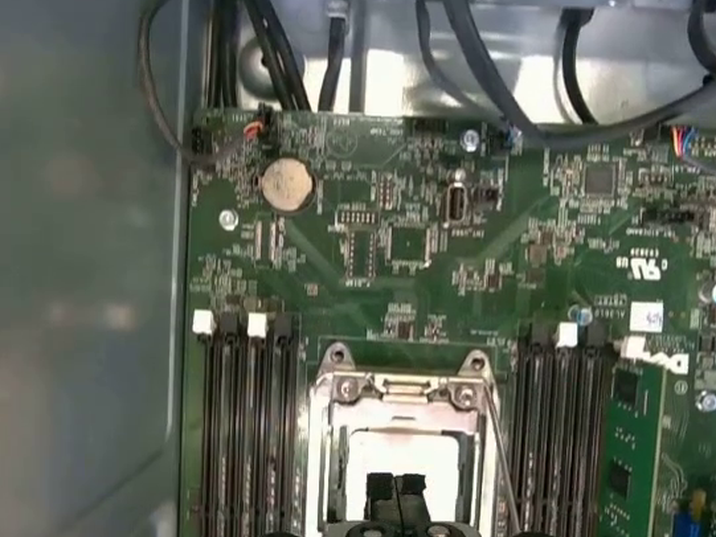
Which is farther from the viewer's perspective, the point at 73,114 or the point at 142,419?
the point at 142,419

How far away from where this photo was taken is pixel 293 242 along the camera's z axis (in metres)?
0.211

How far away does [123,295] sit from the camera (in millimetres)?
169

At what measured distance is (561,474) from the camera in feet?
0.668

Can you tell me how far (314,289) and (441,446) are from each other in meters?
0.079

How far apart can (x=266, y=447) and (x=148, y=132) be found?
12.6 cm

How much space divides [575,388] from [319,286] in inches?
4.28

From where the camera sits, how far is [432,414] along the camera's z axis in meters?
0.201

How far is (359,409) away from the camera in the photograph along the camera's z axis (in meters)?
0.203

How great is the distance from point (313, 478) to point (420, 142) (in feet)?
0.462

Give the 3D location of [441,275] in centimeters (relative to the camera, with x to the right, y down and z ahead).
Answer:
(3.3, 0.3, 20.8)

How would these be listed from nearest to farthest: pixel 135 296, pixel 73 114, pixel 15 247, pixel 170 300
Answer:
pixel 15 247 < pixel 73 114 < pixel 135 296 < pixel 170 300

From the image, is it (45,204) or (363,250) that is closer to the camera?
(45,204)

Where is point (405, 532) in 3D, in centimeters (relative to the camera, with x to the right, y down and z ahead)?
(1.1, 6.1, 11.8)

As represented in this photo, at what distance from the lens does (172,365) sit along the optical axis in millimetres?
206

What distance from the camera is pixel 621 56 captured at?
0.720ft

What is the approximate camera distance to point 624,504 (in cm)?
18.3

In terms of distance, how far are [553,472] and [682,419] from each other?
0.056m

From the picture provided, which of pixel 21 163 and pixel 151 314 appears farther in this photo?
pixel 151 314

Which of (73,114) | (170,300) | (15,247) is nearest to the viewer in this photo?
(15,247)

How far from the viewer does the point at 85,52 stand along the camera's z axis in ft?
0.467

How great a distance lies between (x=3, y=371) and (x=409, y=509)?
0.327 ft

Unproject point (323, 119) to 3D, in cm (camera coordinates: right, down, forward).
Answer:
(-1.4, -5.9, 21.2)
